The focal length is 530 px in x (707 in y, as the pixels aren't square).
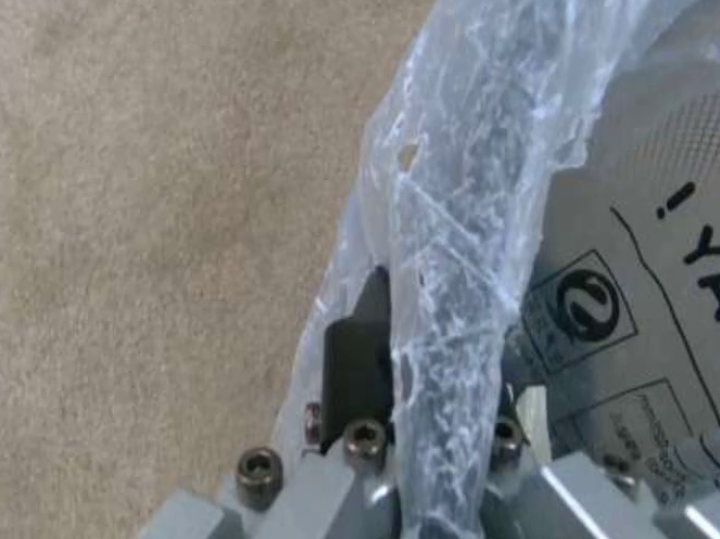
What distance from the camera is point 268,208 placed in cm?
41.1

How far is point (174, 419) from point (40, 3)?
303 mm

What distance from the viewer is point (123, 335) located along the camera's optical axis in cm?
38.9

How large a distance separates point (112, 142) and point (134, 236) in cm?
6.5

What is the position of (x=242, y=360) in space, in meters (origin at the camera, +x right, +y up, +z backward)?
(-0.086, -0.051, -0.385)

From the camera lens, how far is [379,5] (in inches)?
17.85

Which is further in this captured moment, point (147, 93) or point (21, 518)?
point (147, 93)

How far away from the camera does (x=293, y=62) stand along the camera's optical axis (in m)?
0.440

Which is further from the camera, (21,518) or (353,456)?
(21,518)

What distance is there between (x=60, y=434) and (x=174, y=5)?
0.277 m

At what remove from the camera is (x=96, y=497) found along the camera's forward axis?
36.3 cm

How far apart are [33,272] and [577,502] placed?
42.7 cm

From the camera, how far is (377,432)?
0.361 feet

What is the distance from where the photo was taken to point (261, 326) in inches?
15.39

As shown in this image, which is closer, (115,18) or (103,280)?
(103,280)

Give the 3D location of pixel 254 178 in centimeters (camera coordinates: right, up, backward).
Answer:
(-8.3, 5.3, -41.7)

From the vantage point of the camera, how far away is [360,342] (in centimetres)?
13.0

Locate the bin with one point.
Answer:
(697,279)
